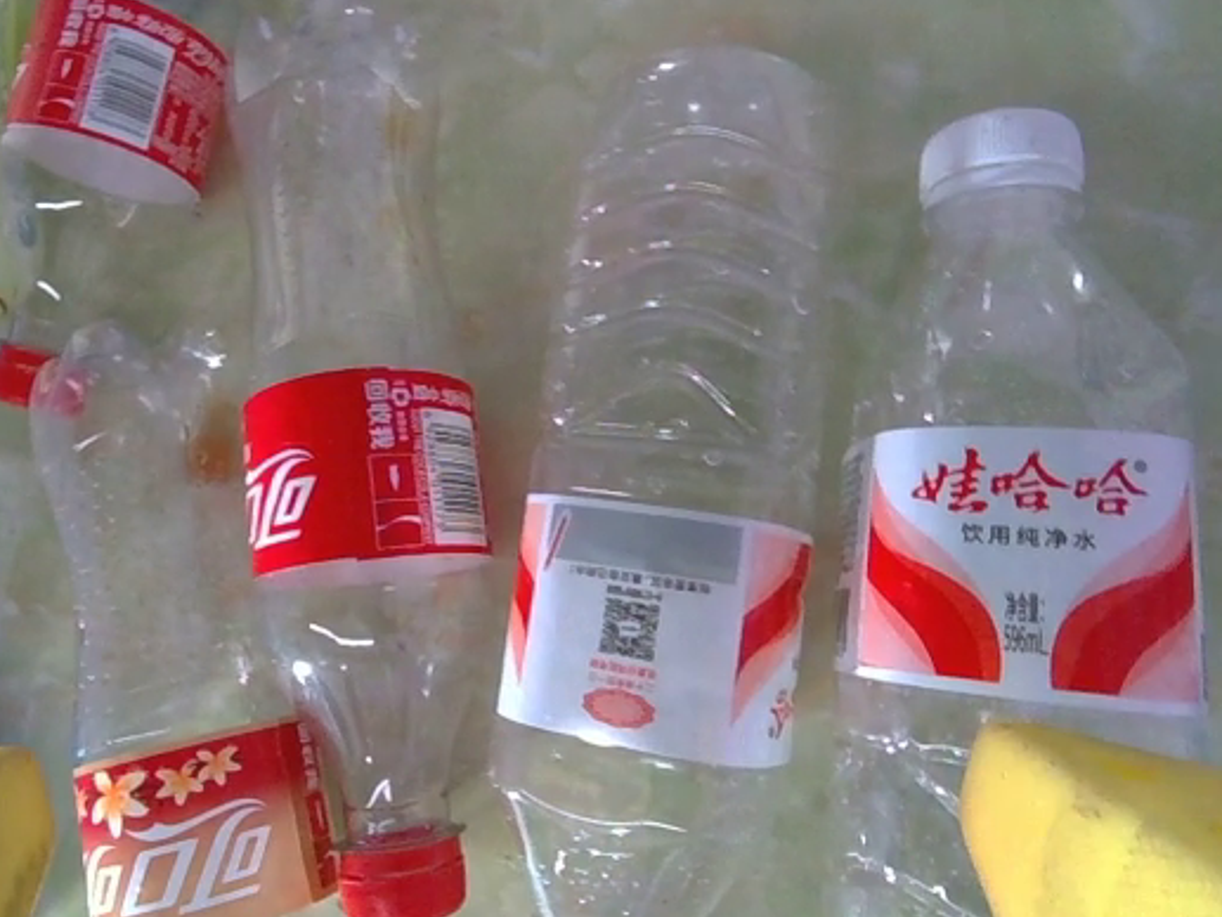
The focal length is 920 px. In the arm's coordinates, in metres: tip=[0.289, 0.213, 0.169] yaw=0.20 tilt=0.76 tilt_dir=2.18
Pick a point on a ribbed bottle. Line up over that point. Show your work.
Ribbed bottle: pixel (681, 518)
Going straight down, the gripper lands at: (678, 719)
Offset right in the image ≈ 0.004 m
Offset up in the image ≈ 0.039 m
Image right, in the arm's axes = (cos(yaw), sin(yaw)) = (cos(0.20), sin(0.20)) = (0.980, 0.199)
Image up, in the arm's axes = (-sin(yaw), cos(yaw)) = (-0.199, 0.980)
Move = offset right * image right + offset up * image up = 0.004 * (0.980, 0.199) + 0.039 * (-0.199, 0.980) = (-0.004, 0.039) m
Goal = tip + move = (0.289, 0.213) + (-0.004, 0.039) = (0.285, 0.252) m
Length of the move = sqrt((-0.004)^2 + 0.039^2) = 0.039 m
Lined up to begin with (within 0.02 m)? 0.039 >= 0.02, so no
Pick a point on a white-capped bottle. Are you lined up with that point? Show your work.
White-capped bottle: pixel (1038, 518)
Going straight down, the gripper lands at: (678, 719)
Offset right in the image ≈ 0.067 m
Offset up in the image ≈ 0.034 m
Image right, in the arm's axes = (cos(yaw), sin(yaw)) = (cos(0.20), sin(0.20)) = (0.980, 0.199)
Image up, in the arm's axes = (-sin(yaw), cos(yaw)) = (-0.199, 0.980)
Move = offset right * image right + offset up * image up = 0.067 * (0.980, 0.199) + 0.034 * (-0.199, 0.980) = (0.059, 0.047) m
Goal = tip + move = (0.289, 0.213) + (0.059, 0.047) = (0.348, 0.260) m
Length of the move = sqrt(0.059^2 + 0.047^2) = 0.075 m
Lined up (within 0.02 m)? 0.075 >= 0.02, so no
